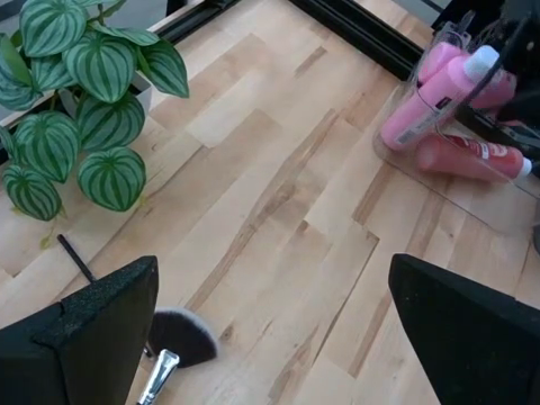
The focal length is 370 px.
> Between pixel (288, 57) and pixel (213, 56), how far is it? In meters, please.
The Euclidean distance from pixel (213, 56) to pixel (288, 57) measures 0.113 m.
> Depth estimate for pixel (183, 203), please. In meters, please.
The estimated depth of pixel (183, 203) from the camera is 0.382 m.
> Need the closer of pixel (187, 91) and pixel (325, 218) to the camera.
In this photo, of pixel (187, 91) and pixel (325, 218), the one closer to the camera is pixel (187, 91).
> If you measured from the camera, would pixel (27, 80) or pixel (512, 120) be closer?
Of pixel (27, 80) and pixel (512, 120), the camera is closer to pixel (27, 80).
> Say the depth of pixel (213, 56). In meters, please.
The estimated depth of pixel (213, 56) from the camera is 0.489 m.
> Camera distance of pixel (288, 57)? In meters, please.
The camera is separated from pixel (288, 57) by 0.533 m.
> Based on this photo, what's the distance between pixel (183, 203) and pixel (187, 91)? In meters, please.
A string stretched from pixel (183, 203) to pixel (187, 91) would measure 0.121 m.
